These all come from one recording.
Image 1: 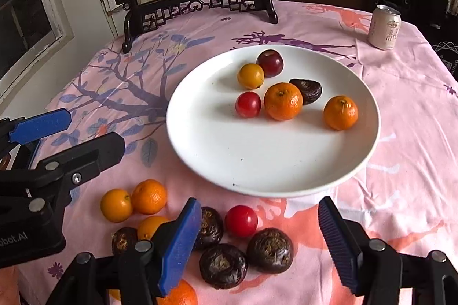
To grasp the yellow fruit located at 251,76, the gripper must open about 37 mm.
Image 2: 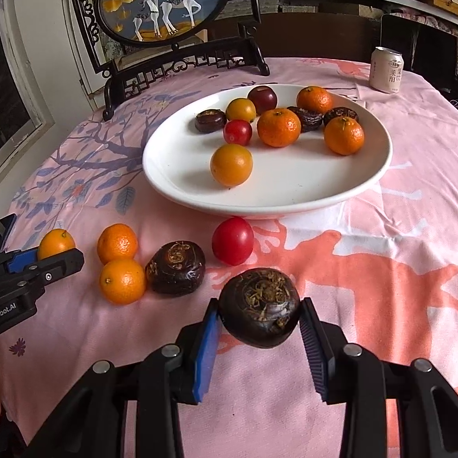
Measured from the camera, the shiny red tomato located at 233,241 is 157 mm away.
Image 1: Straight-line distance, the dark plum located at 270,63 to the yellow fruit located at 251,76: 37 mm.
